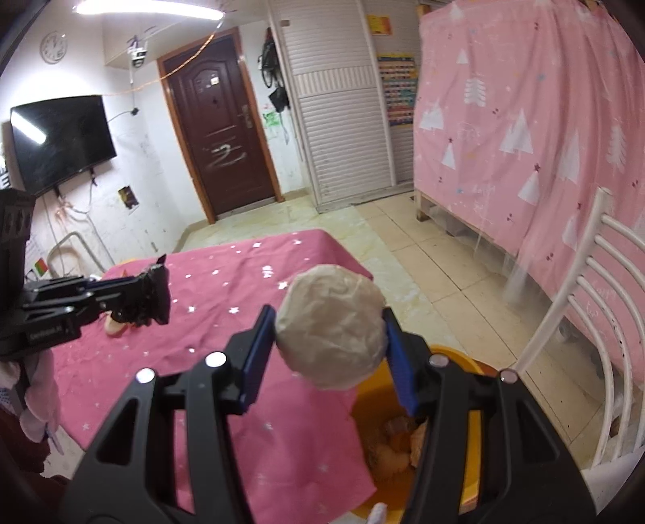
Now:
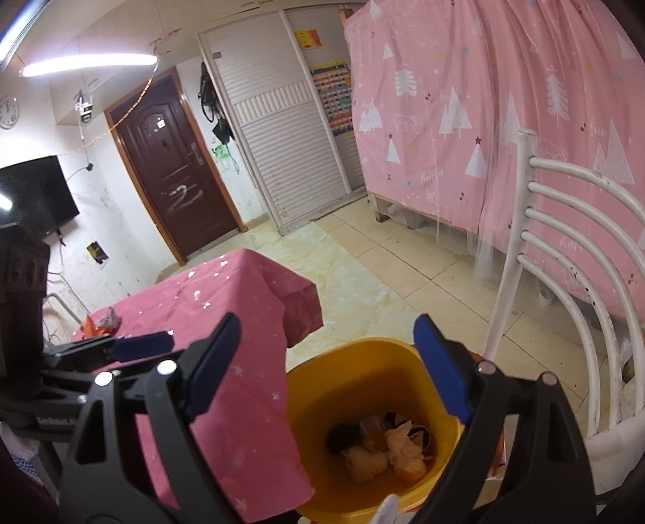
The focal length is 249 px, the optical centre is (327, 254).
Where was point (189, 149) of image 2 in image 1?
[240, 111]
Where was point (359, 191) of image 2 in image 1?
[404, 186]
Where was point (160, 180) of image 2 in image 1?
[204, 136]
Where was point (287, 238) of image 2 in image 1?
[324, 217]
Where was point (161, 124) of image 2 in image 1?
[215, 81]
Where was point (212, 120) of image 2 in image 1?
[270, 86]
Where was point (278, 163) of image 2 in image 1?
[330, 141]
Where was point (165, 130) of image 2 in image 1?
[217, 87]
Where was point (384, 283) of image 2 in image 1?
[415, 283]
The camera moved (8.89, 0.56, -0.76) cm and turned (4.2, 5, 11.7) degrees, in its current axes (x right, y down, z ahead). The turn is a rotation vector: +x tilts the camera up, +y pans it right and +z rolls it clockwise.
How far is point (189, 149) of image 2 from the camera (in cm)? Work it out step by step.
Match in image 1: (240, 111)
Lens distortion: too large to triangulate
Depth by eye ≈ 214.0 cm
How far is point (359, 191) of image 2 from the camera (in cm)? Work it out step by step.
Match in image 1: (404, 186)
Lens distortion: small
With the camera's turn undone = (404, 186) rotated by (-4.2, -5, -11.7) degrees = (367, 195)
Shift in x = 367 - 359 = 8 px, too small to triangulate
Depth by eye ≈ 232.3 cm
